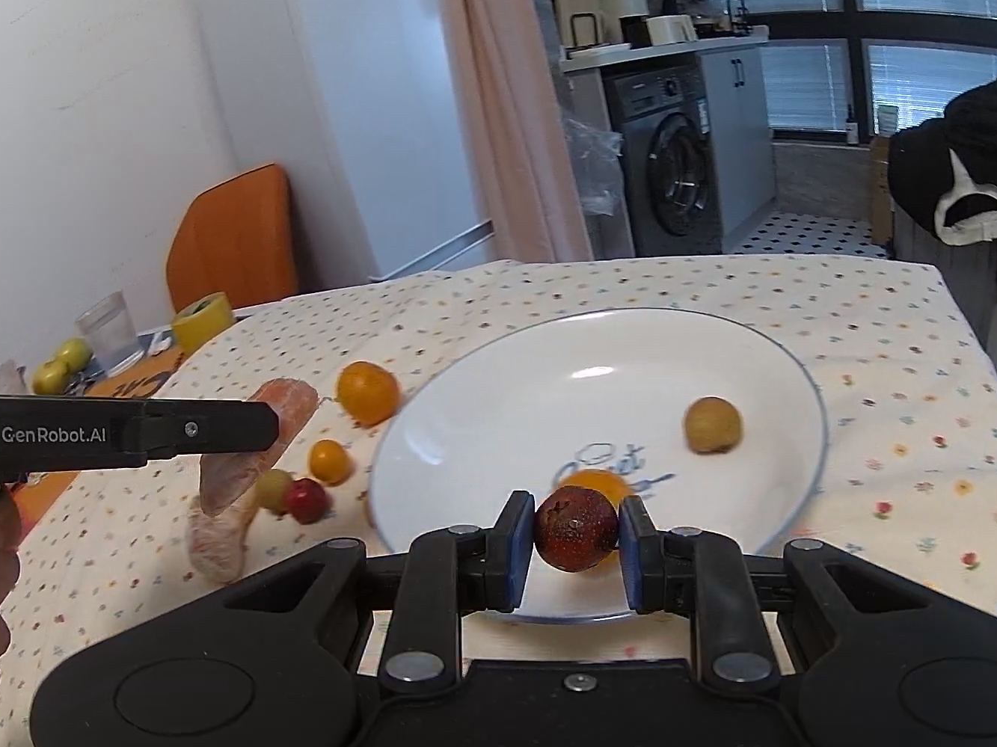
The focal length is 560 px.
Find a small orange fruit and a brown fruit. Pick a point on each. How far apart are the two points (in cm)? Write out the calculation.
Small orange fruit: pixel (366, 389), depth ~ 33.6 cm
Brown fruit: pixel (574, 521), depth ~ 12.6 cm
Difference across the image ~ 13.6 cm
Depth difference = 33.6 - 12.6 = 21.0 cm
Straight-line distance = sqrt(difference across the image**2 + depth difference**2) = sqrt(13.6**2 + 21.0**2) = 25.0 cm
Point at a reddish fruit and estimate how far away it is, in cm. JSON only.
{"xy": [308, 501], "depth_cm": 27.5}
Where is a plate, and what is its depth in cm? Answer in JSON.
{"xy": [562, 396], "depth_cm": 31.7}
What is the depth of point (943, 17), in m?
1.674
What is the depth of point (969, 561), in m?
0.177
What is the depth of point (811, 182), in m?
2.468
